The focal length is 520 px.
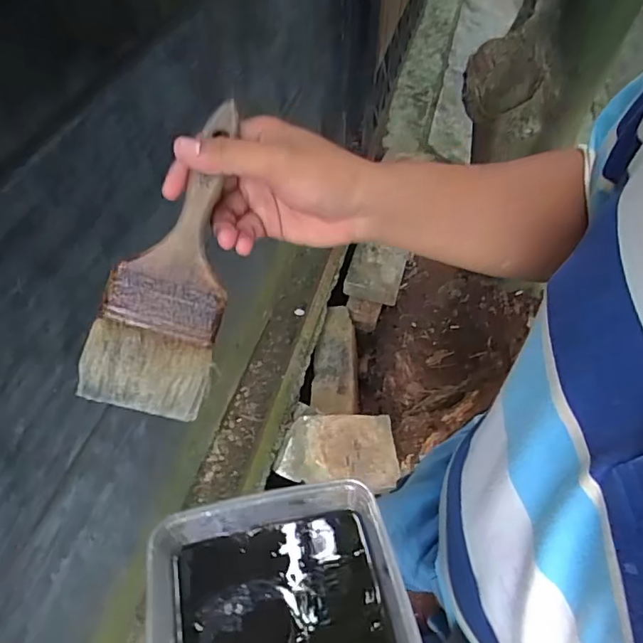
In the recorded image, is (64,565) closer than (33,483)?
No

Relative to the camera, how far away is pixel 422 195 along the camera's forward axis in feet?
1.220

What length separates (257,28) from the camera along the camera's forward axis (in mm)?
1222

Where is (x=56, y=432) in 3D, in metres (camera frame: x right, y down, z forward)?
(-0.382, 0.161, 0.755)

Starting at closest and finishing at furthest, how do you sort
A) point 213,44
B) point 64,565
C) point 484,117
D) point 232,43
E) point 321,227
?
point 321,227, point 64,565, point 213,44, point 232,43, point 484,117

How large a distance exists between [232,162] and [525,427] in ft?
0.789

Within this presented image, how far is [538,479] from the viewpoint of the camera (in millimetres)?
299

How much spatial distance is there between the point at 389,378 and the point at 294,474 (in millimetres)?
477

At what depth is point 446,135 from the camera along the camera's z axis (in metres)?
2.598

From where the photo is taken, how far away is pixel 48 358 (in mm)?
694

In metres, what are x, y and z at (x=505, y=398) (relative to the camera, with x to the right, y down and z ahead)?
(0.119, 0.050, 0.339)

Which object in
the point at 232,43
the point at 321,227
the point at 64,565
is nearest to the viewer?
the point at 321,227

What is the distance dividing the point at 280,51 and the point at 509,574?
145.9 cm

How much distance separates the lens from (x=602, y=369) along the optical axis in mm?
252

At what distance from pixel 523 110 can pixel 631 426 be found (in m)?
1.126

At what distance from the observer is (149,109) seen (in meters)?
0.801

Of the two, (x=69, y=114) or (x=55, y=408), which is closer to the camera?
(x=69, y=114)

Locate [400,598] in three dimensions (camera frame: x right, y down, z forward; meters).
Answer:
(0.051, 0.177, 0.335)

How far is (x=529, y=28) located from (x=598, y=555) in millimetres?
1183

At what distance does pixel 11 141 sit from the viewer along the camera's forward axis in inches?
22.99

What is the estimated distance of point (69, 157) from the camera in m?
0.662

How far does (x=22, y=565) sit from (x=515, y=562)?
28.14 inches

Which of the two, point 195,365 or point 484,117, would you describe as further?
point 484,117
